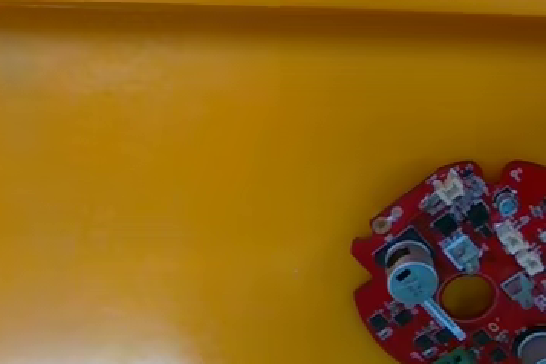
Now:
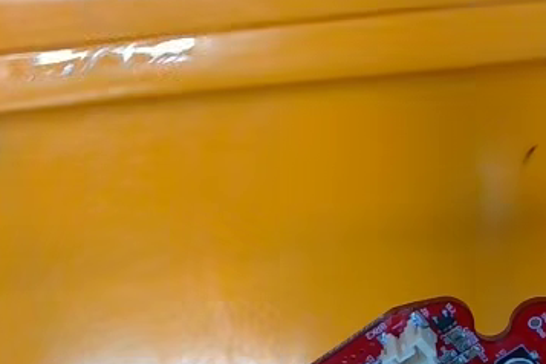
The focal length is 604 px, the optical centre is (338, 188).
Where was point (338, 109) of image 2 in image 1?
[441, 76]
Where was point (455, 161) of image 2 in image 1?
out of view
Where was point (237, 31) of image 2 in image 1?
out of view
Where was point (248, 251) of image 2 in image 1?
[308, 235]
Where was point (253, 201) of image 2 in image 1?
[324, 175]
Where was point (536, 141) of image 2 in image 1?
out of view
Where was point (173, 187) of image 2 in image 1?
[232, 149]
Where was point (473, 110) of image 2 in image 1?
out of view
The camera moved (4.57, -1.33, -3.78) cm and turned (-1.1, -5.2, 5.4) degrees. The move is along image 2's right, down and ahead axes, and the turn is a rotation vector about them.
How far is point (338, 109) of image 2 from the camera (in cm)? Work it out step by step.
In image 1: (441, 76)
Lens distortion: small
With the camera's turn undone = (441, 76) rotated by (1.1, 5.2, -5.4) degrees = (487, 50)
Parallax in x = 487 - 338 = 149 px
Pixels from centre = 487 - 338 = 149 px
Depth = (focal length * move right - pixels from centre * move ahead) / parallax = (604 * 4.57 - 149 * (-3.78)) / 149 = (2760.28 - (-563.22)) / 149 = 3323.5 / 149 = 22.3 cm
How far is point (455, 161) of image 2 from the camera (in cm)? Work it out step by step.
In image 1: out of view, so can't triangulate
Estimated depth ~ 23.4 cm
